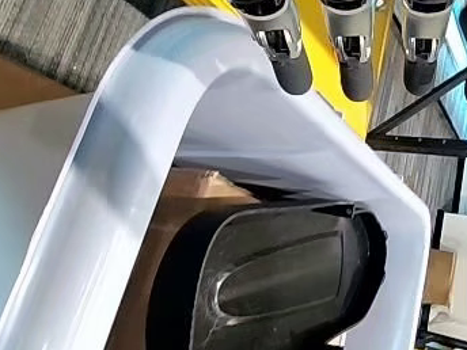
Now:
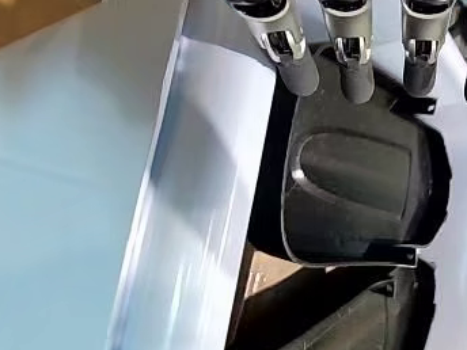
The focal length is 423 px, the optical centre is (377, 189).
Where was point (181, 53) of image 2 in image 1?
[62, 192]
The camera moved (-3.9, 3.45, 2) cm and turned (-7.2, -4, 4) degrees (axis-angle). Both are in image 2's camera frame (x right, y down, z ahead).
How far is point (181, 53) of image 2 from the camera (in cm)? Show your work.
Same point in image 1: (62, 192)
Lens distortion: small
Without the rotation = (62, 192) rotated by (7.2, 4, -4) degrees = (104, 160)
Parallax in y = 160 - 53 = 107 px
Pixels from centre = 160 - 189 = -29 px
Depth = (focal length * move down - pixels from centre * move ahead) / parallax = (423 * 3.45 - (-29) * 2) / 107 = (1459.35 - (-58)) / 107 = 1517.35 / 107 = 14.2 cm
